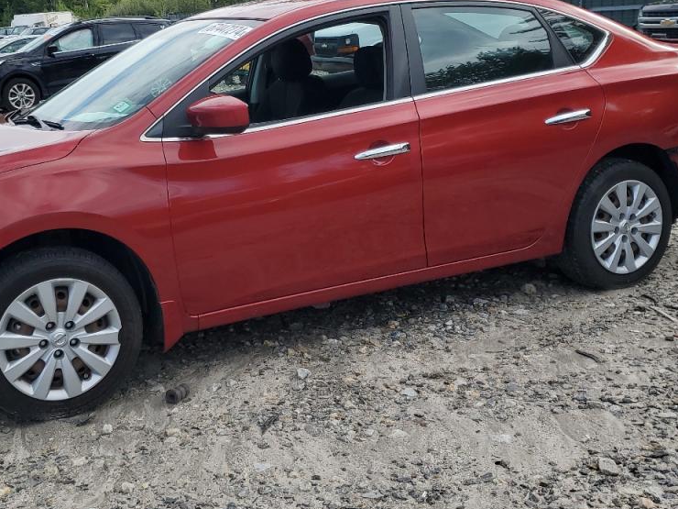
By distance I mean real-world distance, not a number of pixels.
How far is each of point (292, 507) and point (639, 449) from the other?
4.44ft

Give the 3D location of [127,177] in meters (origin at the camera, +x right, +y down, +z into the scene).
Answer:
(-0.90, -0.33, 3.97)

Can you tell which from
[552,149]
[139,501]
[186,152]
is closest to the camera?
[139,501]

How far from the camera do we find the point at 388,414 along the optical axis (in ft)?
13.4

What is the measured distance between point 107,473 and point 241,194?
4.32 ft

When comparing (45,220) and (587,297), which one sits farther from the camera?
(587,297)

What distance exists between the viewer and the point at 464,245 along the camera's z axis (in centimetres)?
485

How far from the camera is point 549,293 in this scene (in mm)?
5415

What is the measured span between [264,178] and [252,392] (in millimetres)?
973

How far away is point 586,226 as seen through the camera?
16.9ft

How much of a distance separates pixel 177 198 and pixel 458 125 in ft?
4.84

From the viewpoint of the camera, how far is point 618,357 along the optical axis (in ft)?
15.0

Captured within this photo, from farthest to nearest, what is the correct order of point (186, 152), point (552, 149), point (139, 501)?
point (552, 149) → point (186, 152) → point (139, 501)

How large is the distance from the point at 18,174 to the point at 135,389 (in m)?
1.17

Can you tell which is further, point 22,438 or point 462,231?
point 462,231

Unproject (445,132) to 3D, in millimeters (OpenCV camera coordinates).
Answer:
(514, -593, 4635)

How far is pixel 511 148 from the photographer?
15.8ft

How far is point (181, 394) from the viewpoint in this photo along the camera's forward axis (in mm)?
4260

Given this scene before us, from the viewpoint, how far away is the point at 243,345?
4.85 metres

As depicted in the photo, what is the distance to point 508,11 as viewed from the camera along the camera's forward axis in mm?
5038

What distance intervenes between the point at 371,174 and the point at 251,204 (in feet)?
2.03

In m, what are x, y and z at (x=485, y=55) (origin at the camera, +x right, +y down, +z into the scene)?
(0.75, -1.02, 4.90)
